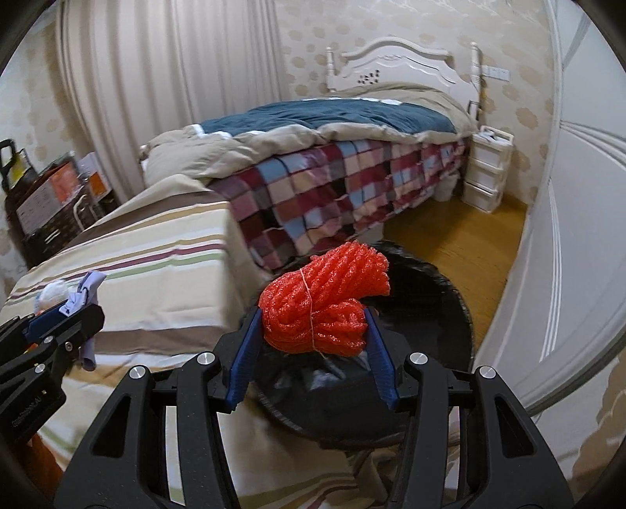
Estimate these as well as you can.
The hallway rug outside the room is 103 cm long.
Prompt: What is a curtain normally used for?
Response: It is used to cover a window, blocking light and giving privacy.

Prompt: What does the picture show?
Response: A gripper holds a bundle of red rope over a black-lined bin in a bedroom, with a plaid-draped bed and a striped cover nearby.

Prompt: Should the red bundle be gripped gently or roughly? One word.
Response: Gently

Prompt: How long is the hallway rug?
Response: 103 cm

Prompt: The spot at (x=397, y=69) to the black bag at pixel (x=430, y=313), how far, in cm? Tell me briefly.
Response: About 217 cm, straight-line.

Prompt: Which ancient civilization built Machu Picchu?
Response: The Inca built Machu Picchu in the 15th century.

